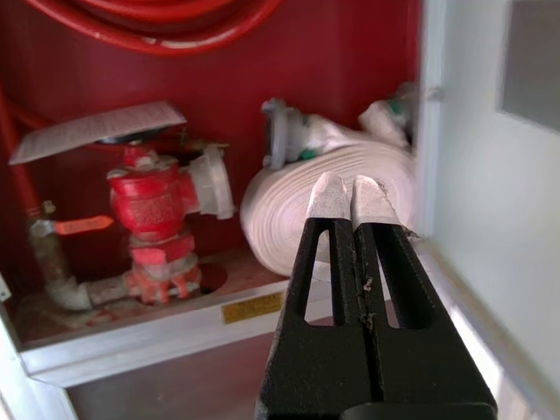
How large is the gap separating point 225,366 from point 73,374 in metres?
0.216

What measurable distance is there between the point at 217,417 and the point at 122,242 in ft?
1.087

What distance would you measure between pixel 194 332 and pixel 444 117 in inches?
18.58

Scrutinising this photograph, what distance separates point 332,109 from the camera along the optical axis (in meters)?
0.741

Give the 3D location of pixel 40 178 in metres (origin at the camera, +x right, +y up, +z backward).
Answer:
(-0.340, 0.045, -0.650)

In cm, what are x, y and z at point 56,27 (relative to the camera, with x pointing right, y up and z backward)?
(-29.8, 24.4, -60.7)

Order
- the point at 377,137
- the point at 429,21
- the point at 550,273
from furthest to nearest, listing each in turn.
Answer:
the point at 377,137
the point at 429,21
the point at 550,273

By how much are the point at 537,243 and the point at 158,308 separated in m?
0.517

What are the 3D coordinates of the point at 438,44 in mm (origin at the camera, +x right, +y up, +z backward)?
(206, 215, -560)

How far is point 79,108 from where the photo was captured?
660mm

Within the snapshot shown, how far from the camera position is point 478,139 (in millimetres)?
516

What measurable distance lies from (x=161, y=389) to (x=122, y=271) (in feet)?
0.664

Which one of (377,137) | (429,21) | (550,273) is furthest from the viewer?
(377,137)

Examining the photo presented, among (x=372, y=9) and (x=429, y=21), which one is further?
(x=372, y=9)

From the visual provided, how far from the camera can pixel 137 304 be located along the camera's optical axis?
0.688 m

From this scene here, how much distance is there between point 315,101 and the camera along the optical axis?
2.399 ft

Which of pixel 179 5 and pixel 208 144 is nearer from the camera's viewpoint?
pixel 179 5

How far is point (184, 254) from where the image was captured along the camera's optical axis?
2.221ft

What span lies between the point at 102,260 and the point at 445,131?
58.0 centimetres

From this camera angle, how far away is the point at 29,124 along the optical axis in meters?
0.625

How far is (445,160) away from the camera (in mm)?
601

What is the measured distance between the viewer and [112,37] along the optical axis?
51.7cm

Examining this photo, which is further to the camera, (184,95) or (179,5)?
(184,95)
